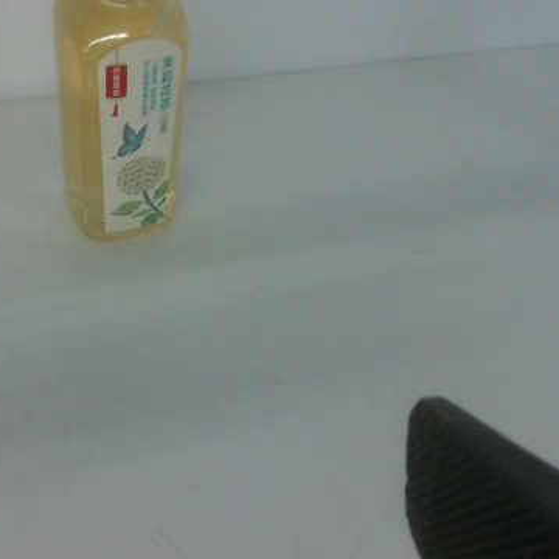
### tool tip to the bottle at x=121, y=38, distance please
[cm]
24.5

